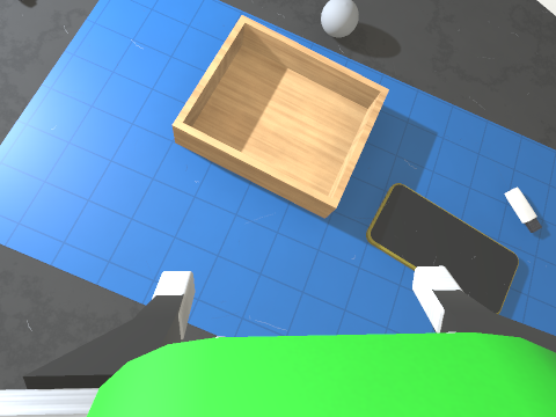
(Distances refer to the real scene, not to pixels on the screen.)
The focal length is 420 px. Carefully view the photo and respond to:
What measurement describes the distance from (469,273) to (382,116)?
0.18m

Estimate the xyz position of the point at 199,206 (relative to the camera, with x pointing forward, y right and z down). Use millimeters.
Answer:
(386, -73, -1)

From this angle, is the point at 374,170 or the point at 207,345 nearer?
the point at 207,345

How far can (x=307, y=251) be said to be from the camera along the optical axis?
0.39m

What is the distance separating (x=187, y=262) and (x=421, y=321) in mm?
223

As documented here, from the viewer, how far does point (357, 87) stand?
417mm

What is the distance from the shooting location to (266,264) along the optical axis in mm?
381

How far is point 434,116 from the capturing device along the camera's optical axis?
0.46m

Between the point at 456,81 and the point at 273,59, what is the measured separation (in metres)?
0.21

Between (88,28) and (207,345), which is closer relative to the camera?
(207,345)

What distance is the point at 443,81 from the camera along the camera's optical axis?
0.47 m

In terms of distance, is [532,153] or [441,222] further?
[532,153]

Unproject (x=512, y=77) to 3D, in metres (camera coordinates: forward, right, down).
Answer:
(0.488, 0.272, -0.152)

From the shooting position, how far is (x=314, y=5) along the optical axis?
47.0 cm

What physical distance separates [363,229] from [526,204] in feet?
0.58

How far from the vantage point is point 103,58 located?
410 mm

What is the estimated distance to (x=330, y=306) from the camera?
0.38 m

